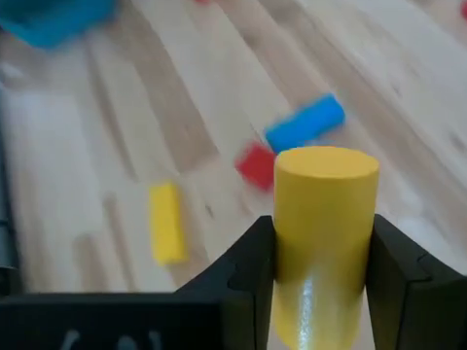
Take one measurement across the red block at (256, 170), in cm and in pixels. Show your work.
Real span ≈ 3.4 cm
Edges: (248, 182), (270, 151)
Apparent span = √((270 - 248)² + (182 - 151)²) = 38 px
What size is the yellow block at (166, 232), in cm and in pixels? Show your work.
Real span ≈ 7.6 cm
Edges: (160, 185), (171, 263)
Apparent span = √((171 - 160)² + (263 - 185)²) = 79 px
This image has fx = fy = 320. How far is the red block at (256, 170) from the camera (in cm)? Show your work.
Depth = focal length × real span / apparent span = 320 × 3.4 / 38 = 28.6 cm
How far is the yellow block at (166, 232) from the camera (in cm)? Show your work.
Depth = focal length × real span / apparent span = 320 × 7.6 / 79 = 30.8 cm
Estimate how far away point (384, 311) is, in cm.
7.4
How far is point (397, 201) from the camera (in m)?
0.27
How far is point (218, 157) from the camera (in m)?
0.33
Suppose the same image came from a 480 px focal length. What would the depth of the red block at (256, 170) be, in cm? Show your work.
Depth = focal length × real span / apparent span = 480 × 3.4 / 38 = 42.9 cm
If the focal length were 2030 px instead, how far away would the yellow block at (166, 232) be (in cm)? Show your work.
Depth = focal length × real span / apparent span = 2030 × 7.6 / 79 = 195.3 cm
